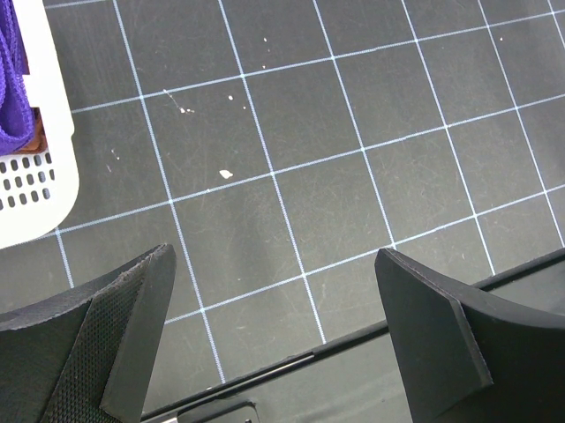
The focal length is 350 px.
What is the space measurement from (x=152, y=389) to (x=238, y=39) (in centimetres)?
35.6

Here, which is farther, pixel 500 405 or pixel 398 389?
pixel 398 389

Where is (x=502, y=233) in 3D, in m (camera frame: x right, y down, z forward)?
(0.254, 0.023, 0.397)

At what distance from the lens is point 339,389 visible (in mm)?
339

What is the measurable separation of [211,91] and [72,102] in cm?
13.1

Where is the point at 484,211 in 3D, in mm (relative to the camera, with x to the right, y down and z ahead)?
(231, -3, 396)

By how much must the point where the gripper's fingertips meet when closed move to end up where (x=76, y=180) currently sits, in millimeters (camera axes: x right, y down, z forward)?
(-133, -40, 78)

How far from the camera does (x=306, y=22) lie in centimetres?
38.1

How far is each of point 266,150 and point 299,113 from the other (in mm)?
55

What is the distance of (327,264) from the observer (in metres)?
0.354

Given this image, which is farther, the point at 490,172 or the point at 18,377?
the point at 490,172

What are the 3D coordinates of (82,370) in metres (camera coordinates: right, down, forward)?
(-0.047, 0.037, 0.080)

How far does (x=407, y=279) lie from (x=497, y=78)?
0.420 metres

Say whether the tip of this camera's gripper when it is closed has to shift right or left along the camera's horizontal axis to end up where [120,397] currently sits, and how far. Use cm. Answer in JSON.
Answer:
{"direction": "left", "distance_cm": 4.3}

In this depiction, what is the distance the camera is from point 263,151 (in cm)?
35.6

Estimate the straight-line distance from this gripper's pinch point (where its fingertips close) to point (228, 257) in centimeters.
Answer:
19.7

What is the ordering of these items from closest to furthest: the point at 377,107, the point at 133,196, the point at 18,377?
the point at 18,377, the point at 133,196, the point at 377,107

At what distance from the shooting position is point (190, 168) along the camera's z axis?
0.341m

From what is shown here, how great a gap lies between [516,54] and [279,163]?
1.107 feet

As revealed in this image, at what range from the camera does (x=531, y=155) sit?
0.416 meters

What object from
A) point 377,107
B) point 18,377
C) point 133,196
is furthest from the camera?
point 377,107

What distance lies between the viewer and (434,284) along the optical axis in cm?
9.9

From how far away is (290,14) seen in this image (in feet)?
1.241

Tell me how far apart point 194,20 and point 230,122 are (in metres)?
0.115

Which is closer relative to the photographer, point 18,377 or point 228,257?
point 18,377

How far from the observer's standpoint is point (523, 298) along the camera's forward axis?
1.279 feet

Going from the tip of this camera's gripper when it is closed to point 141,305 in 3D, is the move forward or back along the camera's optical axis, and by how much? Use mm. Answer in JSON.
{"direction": "back", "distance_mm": 36}
